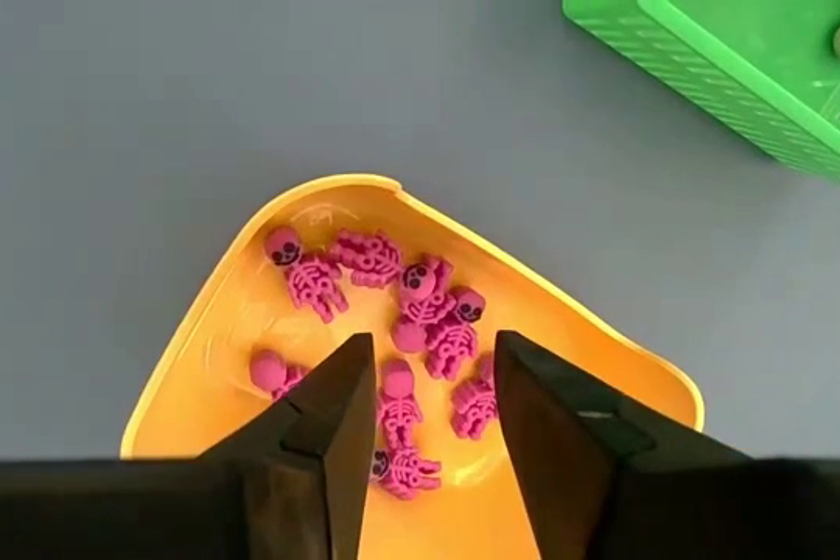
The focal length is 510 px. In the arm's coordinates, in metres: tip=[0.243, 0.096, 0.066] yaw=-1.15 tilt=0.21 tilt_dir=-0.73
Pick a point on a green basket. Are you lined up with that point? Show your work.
Green basket: pixel (714, 61)
Where the gripper would land: (380, 288)
Offset right in the image: about 0.074 m
Offset up in the image: about 0.065 m
Image right, in the arm's axes = (cos(yaw), sin(yaw)) = (cos(-1.15), sin(-1.15)) = (0.408, -0.913)
Image up, in the arm's axes = (-sin(yaw), cos(yaw)) = (0.913, 0.408)
Move = offset right * image right + offset up * image up = 0.074 * (0.408, -0.913) + 0.065 * (0.913, 0.408) = (0.090, -0.041) m
New position = tip + move = (0.243, 0.096) + (0.090, -0.041) = (0.333, 0.055) m
Length of the move = sqrt(0.090^2 + (-0.041)^2) = 0.099 m
Lined up (within 0.02 m)? 0.099 >= 0.02, so no
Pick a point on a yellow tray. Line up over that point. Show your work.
Yellow tray: pixel (203, 399)
Where the gripper would land: (380, 288)
Offset right in the image: about -0.058 m
Offset up in the image: about -0.031 m
Image right, in the arm's axes = (cos(yaw), sin(yaw)) = (cos(-1.15), sin(-1.15)) = (0.408, -0.913)
Image up, in the arm's axes = (-sin(yaw), cos(yaw)) = (0.913, 0.408)
Move = offset right * image right + offset up * image up = -0.058 * (0.408, -0.913) + (-0.031) * (0.913, 0.408) = (-0.052, 0.040) m
New position = tip + move = (0.243, 0.096) + (-0.052, 0.040) = (0.191, 0.136) m
Length of the move = sqrt((-0.052)^2 + 0.040^2) = 0.066 m
Lined up already (within 0.02 m)? 0.066 >= 0.02, so no
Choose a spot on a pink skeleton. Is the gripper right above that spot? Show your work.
Pink skeleton: pixel (313, 273)
Where the gripper would land: (380, 288)
Offset right in the image: about -0.022 m
Offset up in the image: about 0.007 m
Image right, in the arm's axes = (cos(yaw), sin(yaw)) = (cos(-1.15), sin(-1.15)) = (0.408, -0.913)
Image up, in the arm's axes = (-sin(yaw), cos(yaw)) = (0.913, 0.408)
Move = offset right * image right + offset up * image up = -0.022 * (0.408, -0.913) + 0.007 * (0.913, 0.408) = (-0.003, 0.023) m
New position = tip + move = (0.243, 0.096) + (-0.003, 0.023) = (0.240, 0.119) m
Length of the move = sqrt((-0.003)^2 + 0.023^2) = 0.023 m
Lined up (within 0.02 m)? 0.023 >= 0.02, so no
